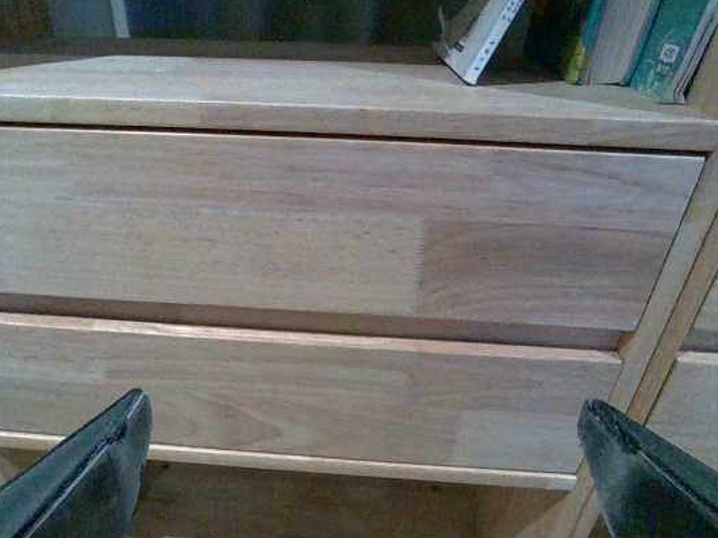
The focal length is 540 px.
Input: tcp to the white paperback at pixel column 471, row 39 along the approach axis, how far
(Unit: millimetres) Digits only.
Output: 388
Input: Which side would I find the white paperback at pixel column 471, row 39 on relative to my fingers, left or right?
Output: right
